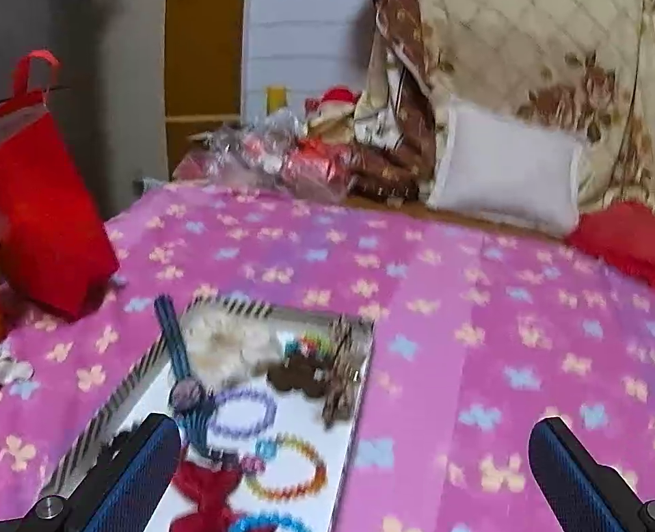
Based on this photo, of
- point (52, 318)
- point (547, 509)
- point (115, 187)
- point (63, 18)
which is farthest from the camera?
point (115, 187)

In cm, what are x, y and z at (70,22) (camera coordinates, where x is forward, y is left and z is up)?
(125.8, 104.5, 100.6)

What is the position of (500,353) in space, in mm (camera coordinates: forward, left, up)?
(480, -213, -105)

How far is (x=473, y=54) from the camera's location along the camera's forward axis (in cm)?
104.0

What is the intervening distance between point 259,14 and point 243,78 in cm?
23.6

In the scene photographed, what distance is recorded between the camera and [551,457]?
0.288ft

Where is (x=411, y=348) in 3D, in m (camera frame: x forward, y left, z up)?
(0.486, -0.099, -0.097)

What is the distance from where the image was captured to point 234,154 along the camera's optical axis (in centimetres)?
102.8

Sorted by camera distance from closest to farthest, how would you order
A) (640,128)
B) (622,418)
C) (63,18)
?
(622,418) → (640,128) → (63,18)

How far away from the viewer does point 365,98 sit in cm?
117.5

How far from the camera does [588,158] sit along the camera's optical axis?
104.3cm

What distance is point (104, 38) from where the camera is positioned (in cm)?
140.9

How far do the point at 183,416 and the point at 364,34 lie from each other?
1.229m

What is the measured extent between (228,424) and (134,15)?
5.464 ft

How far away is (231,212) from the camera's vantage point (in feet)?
2.934

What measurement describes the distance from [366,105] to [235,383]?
976mm

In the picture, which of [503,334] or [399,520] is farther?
[503,334]

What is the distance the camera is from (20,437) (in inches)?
12.58

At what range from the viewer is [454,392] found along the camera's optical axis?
1.367ft

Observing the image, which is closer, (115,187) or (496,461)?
(496,461)

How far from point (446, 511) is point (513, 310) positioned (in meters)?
0.362

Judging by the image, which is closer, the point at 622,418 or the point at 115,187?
the point at 622,418

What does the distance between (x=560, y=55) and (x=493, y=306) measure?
0.854m
